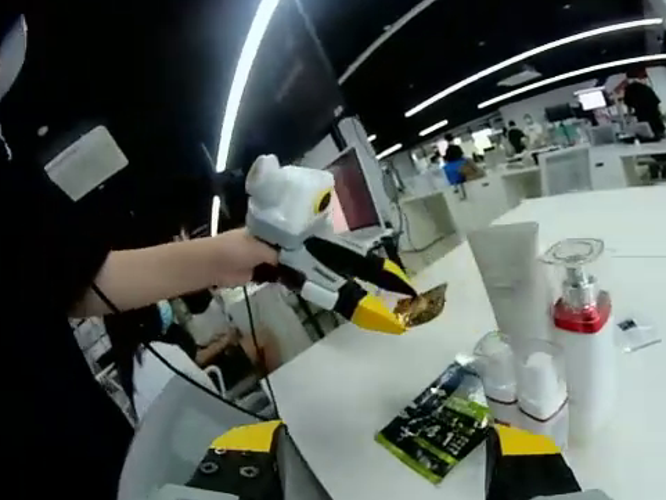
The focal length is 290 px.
Prompt: Which of the surface at (182, 263) and the surface at (363, 118) is the camera farther from?
Response: The surface at (363, 118).

Prompt: What depth does the camera see the surface at (315, 290) at?
Response: 10.1 inches.

Prompt: Which is the more faraway one, the surface at (543, 86) or the surface at (288, 391)?
Response: The surface at (543, 86).

Prompt: What's the z-distance of the surface at (367, 320) from the camera?
Response: 9.9 inches.

